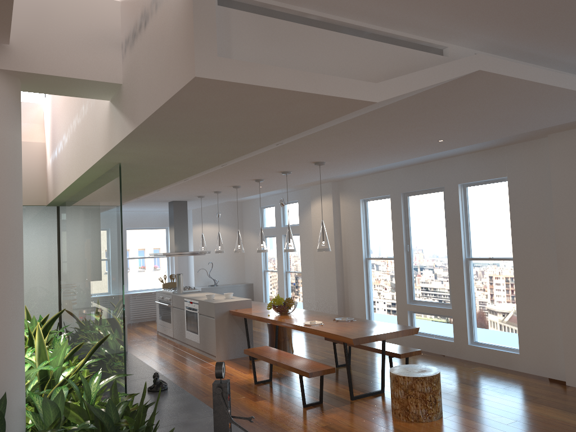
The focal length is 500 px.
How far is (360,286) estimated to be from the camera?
27.7ft

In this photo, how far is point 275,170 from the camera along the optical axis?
598 cm

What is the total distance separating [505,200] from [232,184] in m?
3.67

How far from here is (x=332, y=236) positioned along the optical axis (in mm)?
8902

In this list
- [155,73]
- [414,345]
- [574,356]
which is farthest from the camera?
[414,345]

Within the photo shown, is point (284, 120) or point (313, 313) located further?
point (313, 313)

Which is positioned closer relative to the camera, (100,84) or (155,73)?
(155,73)

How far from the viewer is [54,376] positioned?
11.6ft

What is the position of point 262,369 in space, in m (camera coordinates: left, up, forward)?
(0.34, -2.02, 6.58)

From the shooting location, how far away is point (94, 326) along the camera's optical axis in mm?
4413

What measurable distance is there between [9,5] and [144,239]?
9.93 meters

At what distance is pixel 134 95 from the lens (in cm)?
259

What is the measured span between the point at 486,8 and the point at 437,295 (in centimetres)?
534

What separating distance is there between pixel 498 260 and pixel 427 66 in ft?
14.0

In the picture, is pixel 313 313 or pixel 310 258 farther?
pixel 310 258

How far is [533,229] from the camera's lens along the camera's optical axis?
5764mm

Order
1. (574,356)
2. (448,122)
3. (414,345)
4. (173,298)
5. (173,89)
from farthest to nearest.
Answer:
(173,298) > (414,345) > (574,356) > (448,122) > (173,89)

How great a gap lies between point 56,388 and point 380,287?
593 centimetres

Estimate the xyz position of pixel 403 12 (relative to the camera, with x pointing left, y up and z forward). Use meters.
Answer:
(-0.54, 0.96, 2.35)

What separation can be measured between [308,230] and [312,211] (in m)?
0.51

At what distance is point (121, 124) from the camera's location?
2841 millimetres

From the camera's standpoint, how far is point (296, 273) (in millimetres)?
10360

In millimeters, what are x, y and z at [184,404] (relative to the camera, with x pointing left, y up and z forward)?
(846, -1535, 4069)
